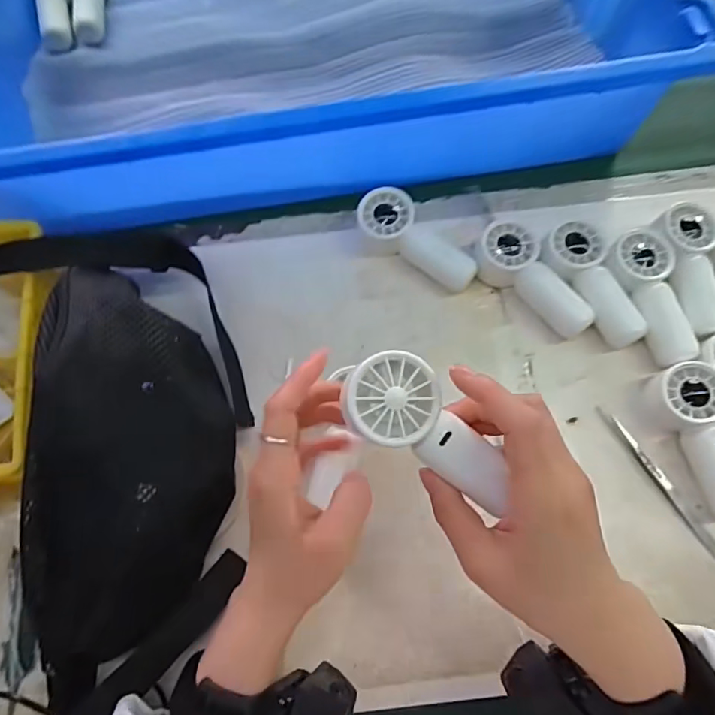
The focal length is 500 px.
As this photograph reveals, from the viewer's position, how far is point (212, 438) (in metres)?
0.347

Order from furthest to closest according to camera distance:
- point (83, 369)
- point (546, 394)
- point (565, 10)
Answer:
point (565, 10), point (546, 394), point (83, 369)

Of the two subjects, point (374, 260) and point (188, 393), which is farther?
point (374, 260)

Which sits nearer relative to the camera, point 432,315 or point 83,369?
point 83,369

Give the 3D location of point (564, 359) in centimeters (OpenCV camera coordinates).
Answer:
(16.5, 0.3, 40.9)

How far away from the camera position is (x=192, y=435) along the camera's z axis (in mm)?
336

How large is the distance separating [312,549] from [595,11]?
1.900ft

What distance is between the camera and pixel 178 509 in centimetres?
31.8

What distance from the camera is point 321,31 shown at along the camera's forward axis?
1.847 feet

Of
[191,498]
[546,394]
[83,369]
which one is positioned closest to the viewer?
[83,369]

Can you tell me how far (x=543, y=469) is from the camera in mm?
220

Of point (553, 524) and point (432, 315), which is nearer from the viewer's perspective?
point (553, 524)

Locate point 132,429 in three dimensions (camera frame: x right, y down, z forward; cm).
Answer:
(-14.3, 4.6, 30.3)

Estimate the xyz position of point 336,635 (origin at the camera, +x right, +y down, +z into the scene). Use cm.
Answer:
(-1.5, 19.1, 32.8)

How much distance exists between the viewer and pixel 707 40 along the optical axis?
41.3 cm

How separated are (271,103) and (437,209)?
0.720ft

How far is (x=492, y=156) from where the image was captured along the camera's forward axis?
0.521 m

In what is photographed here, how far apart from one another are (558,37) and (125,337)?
52.1 cm

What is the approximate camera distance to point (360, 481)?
0.257 m

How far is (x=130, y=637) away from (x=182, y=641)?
0.112 feet

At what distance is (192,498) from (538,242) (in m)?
0.331

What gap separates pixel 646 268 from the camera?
0.409m

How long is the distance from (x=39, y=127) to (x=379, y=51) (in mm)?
354
